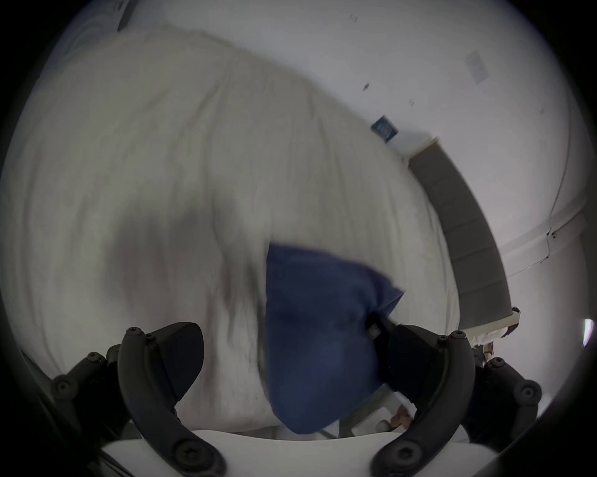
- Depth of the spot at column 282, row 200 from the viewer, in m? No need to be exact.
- 0.21 m
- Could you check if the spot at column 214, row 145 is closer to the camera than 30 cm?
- yes
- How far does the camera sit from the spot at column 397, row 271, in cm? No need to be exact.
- 34 cm
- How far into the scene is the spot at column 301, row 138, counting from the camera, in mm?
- 292 mm
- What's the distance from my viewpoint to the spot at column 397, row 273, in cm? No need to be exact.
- 34 cm
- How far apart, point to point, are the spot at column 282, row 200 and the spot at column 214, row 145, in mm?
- 109 mm
